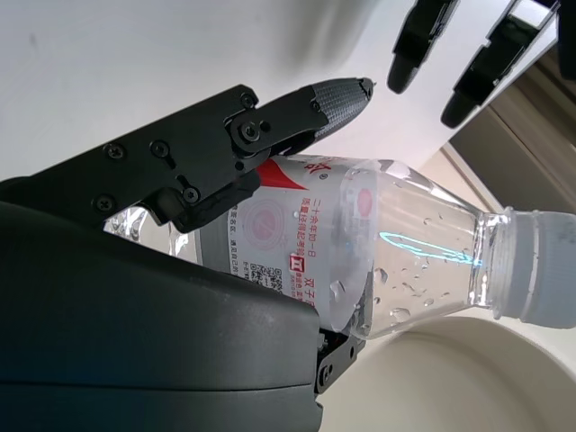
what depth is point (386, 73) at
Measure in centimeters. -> Estimated at 35.2 cm.
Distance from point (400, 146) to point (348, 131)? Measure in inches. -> Somewhere around 7.4 in.
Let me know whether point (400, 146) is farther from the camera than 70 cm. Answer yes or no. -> No
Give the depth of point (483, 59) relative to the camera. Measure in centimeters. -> The depth is 22.9 cm.
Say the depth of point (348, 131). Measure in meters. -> Approximately 0.418 m.
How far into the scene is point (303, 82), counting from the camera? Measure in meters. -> The camera is 0.290 m from point (303, 82).
